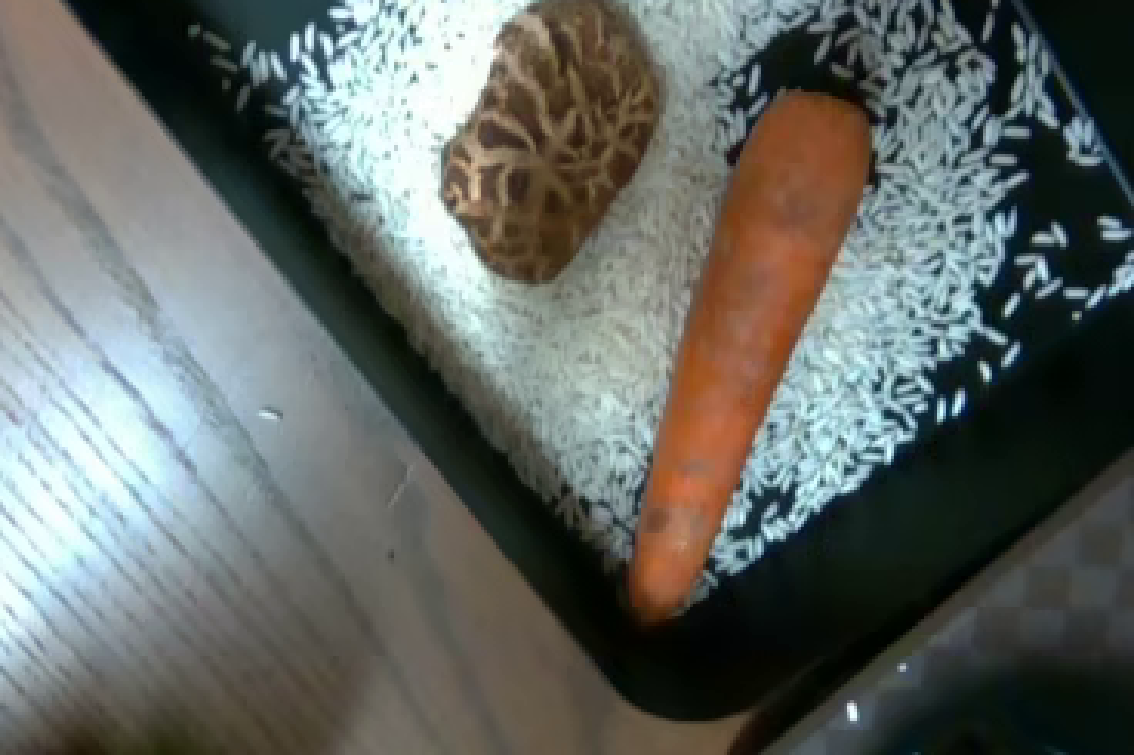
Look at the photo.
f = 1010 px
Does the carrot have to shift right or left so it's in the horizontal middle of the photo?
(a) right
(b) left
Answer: (b) left
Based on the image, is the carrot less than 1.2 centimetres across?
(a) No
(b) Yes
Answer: (a) No
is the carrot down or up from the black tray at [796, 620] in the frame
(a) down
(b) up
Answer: (b) up
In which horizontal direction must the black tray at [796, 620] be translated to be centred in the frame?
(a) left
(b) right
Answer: (a) left
